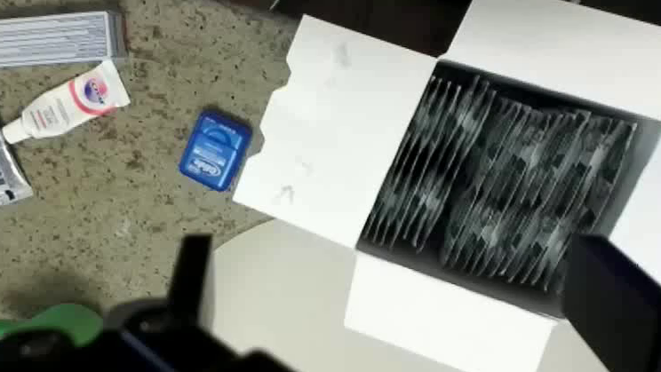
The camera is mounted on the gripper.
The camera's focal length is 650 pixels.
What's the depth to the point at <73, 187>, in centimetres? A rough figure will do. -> Roughly 49 cm.
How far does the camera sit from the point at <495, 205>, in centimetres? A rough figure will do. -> Somewhere near 34 cm.
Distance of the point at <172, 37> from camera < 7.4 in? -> nope
